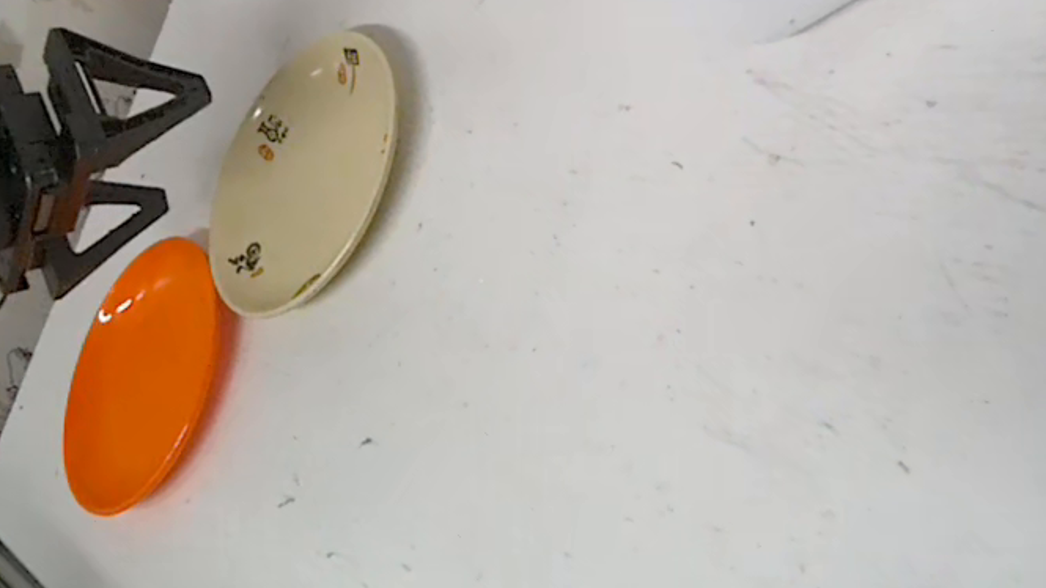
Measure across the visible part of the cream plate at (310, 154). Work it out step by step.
Actual size: about 15.2 cm
Edges: (237, 309), (372, 39)
Size in pixels = sqrt((372 - 237)^2 + (309 - 39)^2) = 302 px
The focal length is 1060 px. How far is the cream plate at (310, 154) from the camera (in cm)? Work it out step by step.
Depth = focal length * actual size / size in pixels = 1060 * 15.2 / 302 = 53.4 cm
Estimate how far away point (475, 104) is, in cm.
49.8
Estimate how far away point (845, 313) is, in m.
0.33
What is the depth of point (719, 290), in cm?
36.7
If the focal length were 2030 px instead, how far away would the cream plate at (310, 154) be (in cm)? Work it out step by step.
Depth = focal length * actual size / size in pixels = 2030 * 15.2 / 302 = 102.2 cm
